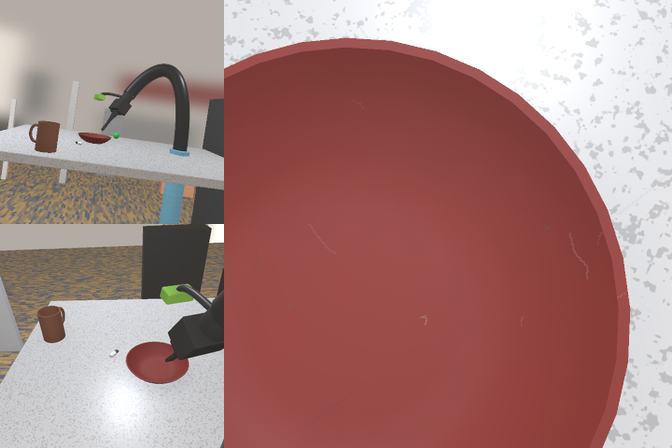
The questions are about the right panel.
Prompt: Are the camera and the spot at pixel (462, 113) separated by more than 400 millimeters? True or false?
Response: False.

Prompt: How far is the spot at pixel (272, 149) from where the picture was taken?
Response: Roughly 19.1 centimeters from the viewpoint.

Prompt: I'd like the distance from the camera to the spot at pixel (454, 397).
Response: It's roughly 18.6 centimeters from the lens.

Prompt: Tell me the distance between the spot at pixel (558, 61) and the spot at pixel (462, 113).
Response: It's about 4.8 centimeters.

